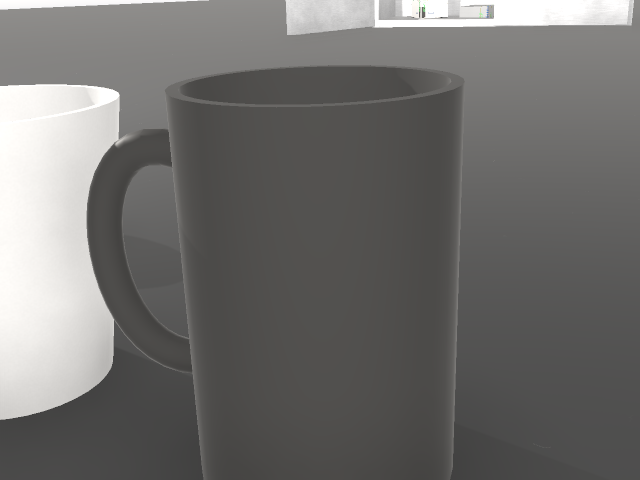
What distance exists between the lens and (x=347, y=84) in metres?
0.208

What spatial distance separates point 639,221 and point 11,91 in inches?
12.11

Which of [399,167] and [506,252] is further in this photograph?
[506,252]

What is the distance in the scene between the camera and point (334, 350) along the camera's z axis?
16.3 centimetres

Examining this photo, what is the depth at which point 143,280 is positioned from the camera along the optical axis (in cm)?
34.0

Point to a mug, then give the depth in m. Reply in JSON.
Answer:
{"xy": [305, 266], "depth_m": 0.156}

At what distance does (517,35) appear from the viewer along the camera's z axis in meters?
1.507

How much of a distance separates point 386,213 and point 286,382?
0.044 meters

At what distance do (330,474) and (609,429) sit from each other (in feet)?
0.308

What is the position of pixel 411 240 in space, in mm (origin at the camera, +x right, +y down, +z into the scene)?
(19, 0, 161)

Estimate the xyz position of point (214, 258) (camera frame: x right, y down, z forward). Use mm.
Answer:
(-23, 4, 165)

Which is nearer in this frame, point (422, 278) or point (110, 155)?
point (422, 278)

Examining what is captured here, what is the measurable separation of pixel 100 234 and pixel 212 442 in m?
0.067

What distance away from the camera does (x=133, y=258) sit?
36.7cm

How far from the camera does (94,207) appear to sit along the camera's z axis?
209mm

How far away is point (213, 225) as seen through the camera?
0.531 ft

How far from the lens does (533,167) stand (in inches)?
20.07

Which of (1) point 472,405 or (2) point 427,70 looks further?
(1) point 472,405
